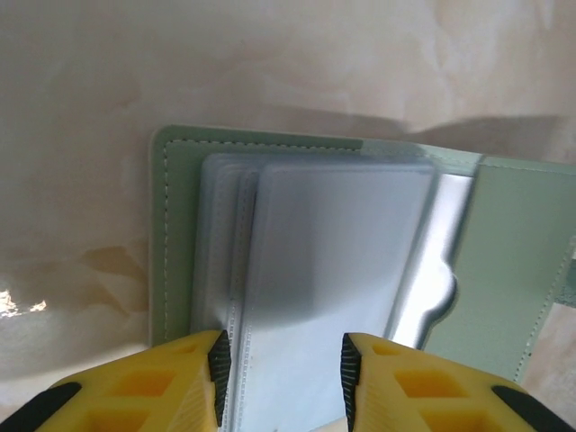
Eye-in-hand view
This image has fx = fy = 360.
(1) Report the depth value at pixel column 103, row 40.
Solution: 7 cm
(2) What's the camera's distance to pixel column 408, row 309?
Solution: 13 cm
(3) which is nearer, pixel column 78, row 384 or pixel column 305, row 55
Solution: Pixel column 78, row 384
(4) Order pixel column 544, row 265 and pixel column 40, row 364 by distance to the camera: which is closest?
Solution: Pixel column 40, row 364
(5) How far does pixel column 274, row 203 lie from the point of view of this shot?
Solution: 8 cm
